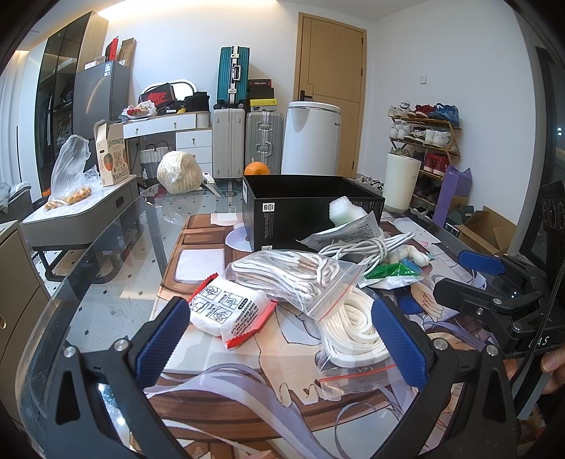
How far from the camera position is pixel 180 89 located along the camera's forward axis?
68.34 inches

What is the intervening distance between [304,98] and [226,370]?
263.5 centimetres

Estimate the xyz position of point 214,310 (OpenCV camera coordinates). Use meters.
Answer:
(-0.050, 0.057, 0.150)

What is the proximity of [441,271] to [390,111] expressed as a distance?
76.42 inches

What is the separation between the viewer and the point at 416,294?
0.21 meters

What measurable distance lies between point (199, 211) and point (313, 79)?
2.47 metres

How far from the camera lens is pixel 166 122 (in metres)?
1.56

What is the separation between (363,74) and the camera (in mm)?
2063

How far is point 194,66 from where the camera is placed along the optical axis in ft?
5.47

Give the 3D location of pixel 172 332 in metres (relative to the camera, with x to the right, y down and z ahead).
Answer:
(-0.049, 0.044, 0.081)

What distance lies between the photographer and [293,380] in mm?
125

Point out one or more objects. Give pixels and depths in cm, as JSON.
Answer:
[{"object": "black box", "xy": [304, 198], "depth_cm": 23.5}]

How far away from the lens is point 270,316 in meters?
0.18

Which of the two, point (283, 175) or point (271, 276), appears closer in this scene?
point (271, 276)

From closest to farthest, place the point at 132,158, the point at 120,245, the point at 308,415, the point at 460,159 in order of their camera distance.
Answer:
the point at 308,415, the point at 120,245, the point at 460,159, the point at 132,158

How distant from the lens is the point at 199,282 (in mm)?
208

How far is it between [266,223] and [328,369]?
15.9cm

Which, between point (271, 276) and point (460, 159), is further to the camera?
point (460, 159)
